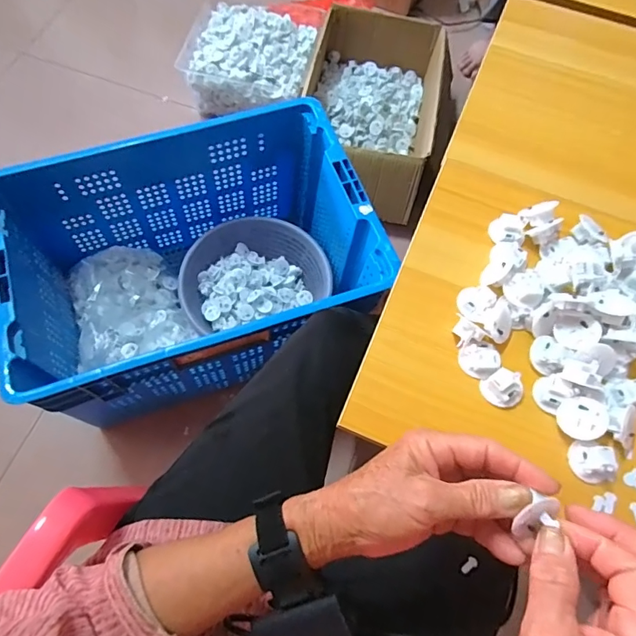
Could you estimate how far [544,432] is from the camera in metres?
0.367

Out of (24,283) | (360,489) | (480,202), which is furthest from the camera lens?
(24,283)

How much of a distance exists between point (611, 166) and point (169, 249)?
81.8 cm

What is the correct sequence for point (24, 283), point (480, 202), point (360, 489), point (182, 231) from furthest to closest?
point (182, 231), point (24, 283), point (480, 202), point (360, 489)

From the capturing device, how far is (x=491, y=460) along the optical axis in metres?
0.297

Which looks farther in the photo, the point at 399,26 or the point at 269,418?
the point at 399,26

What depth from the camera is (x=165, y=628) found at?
290mm

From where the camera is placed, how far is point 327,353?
21.10 inches

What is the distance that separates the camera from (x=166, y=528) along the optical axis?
0.416m

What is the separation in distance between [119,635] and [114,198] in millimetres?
732

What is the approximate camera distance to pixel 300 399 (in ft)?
1.657

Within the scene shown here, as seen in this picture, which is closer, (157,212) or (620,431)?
(620,431)

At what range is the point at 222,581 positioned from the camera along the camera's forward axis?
0.971 ft

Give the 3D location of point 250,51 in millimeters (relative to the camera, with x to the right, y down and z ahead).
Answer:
(-166, -627, 1096)

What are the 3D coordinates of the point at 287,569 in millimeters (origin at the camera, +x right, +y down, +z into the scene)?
(-21, 169, 296)

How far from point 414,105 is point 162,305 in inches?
33.06

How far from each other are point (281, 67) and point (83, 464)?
102.1 cm

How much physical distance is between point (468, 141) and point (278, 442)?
0.373 m

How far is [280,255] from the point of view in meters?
0.985

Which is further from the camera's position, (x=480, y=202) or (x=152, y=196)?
(x=152, y=196)

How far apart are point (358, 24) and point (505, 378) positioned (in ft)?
3.695

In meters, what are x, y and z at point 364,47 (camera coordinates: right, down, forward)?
(0.113, -0.697, 1.220)

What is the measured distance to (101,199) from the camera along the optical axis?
812mm
